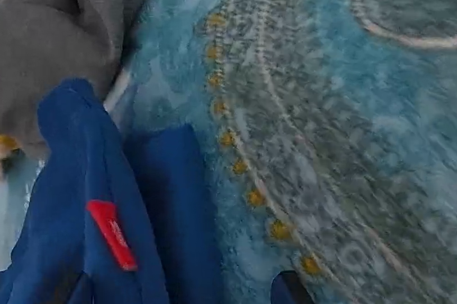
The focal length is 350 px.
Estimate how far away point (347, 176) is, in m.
0.100
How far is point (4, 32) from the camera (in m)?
0.216
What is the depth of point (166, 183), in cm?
14.9
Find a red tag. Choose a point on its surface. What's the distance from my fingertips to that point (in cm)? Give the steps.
Where the fingertips would meet: at (181, 278), depth ~ 12.9 cm
Red tag: at (104, 213), depth ~ 13.0 cm
Forward = object depth - fingertip depth = 13.0 - 12.9 = 0.1 cm
Right of the fingertips ~ -2.9 cm
Down from the fingertips ~ -2.5 cm
Straight-line distance = sqrt(forward**2 + right**2 + down**2) = sqrt(0.1**2 + (-2.9)**2 + (-2.5)**2) = 3.8 cm
